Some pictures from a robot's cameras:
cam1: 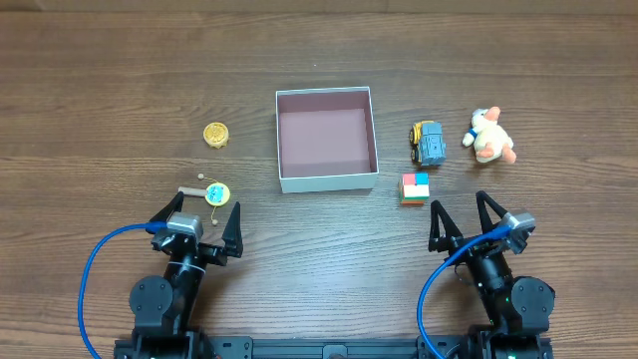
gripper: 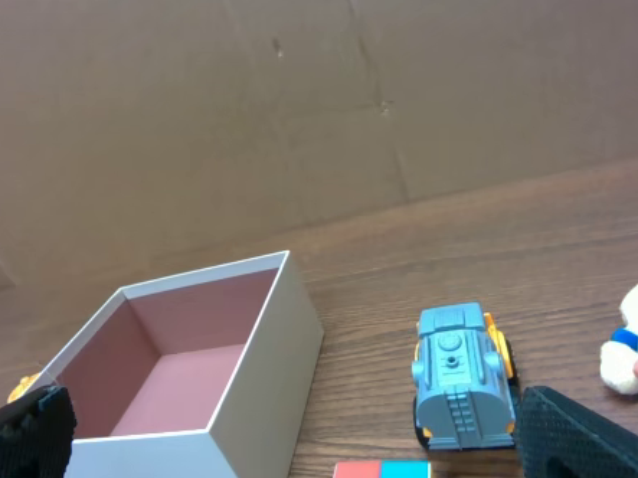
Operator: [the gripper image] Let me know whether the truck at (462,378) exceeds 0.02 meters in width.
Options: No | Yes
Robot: Yes
